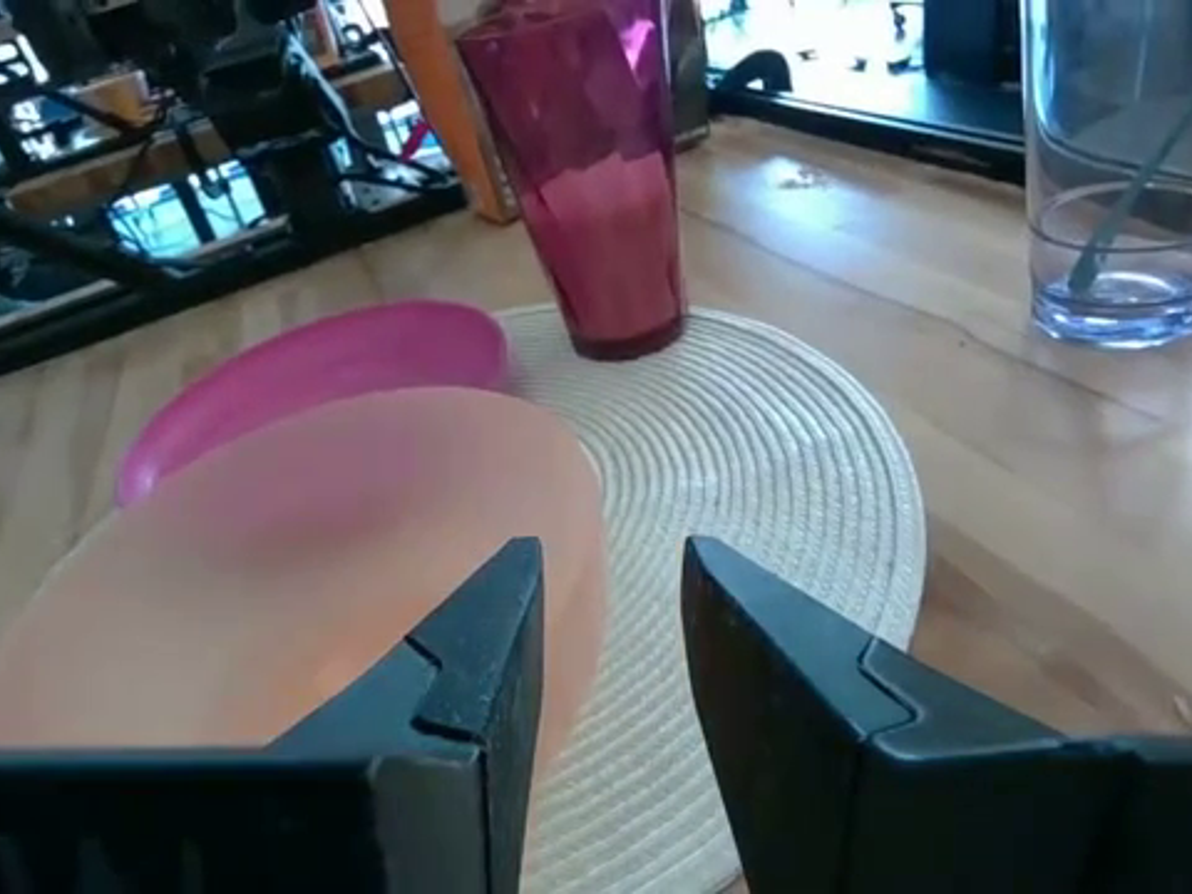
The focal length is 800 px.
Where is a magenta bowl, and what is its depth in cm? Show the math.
Position in the image: (410, 343)
Edges: (137, 440), (497, 327)
Apparent size = sqrt((497 - 137)^2 + (440 - 327)^2) = 377 px
Physical size: about 19.8 cm
Depth = focal length * physical size / apparent size = 800 * 19.8 / 377 = 42.0 cm
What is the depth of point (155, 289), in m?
0.691
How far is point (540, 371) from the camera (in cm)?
43.3
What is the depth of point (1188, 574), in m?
0.222
